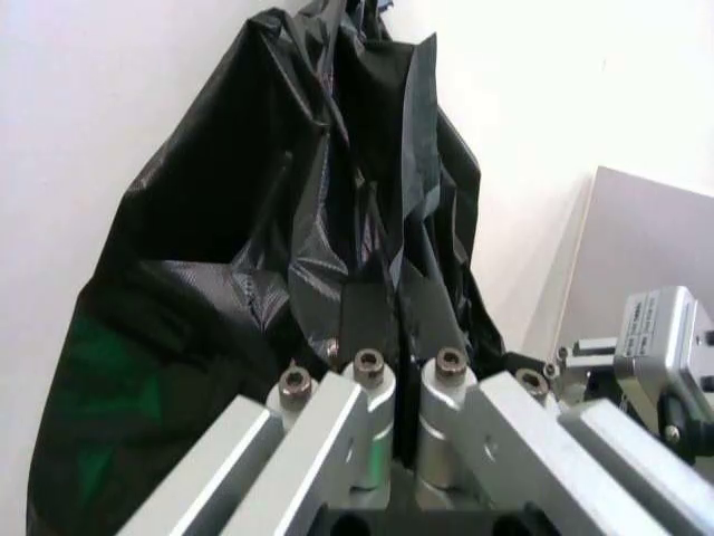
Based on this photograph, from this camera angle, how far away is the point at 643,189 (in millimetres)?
559

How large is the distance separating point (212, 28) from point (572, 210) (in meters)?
0.59

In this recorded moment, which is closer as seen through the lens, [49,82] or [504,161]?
[49,82]

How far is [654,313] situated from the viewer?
0.619 feet

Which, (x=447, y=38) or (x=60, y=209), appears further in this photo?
(x=447, y=38)

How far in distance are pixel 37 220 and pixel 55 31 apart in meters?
0.10

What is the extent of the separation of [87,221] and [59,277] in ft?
0.13

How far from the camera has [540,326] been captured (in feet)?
2.25

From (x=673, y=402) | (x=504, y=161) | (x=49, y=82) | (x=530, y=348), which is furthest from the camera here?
(x=530, y=348)

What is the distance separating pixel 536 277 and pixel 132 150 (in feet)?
1.98

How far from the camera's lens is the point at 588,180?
614 millimetres

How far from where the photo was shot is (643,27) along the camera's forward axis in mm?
561

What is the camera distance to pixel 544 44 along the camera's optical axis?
47.0cm

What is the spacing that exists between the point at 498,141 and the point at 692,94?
52.1 cm

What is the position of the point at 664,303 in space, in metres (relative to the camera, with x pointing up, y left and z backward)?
(-0.011, -0.159, -0.186)

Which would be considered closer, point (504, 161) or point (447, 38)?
point (447, 38)

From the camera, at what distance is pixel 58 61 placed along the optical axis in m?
0.25

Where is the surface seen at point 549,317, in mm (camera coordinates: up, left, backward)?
(-64, -370, -692)

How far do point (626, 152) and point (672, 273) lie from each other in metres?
0.20

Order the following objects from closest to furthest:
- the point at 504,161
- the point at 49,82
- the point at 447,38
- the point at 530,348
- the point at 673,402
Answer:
the point at 673,402 → the point at 49,82 → the point at 447,38 → the point at 504,161 → the point at 530,348

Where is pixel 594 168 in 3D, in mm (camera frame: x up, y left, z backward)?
(134, -403, -611)

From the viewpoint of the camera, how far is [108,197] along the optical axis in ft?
0.94

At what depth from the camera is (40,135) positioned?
0.25m
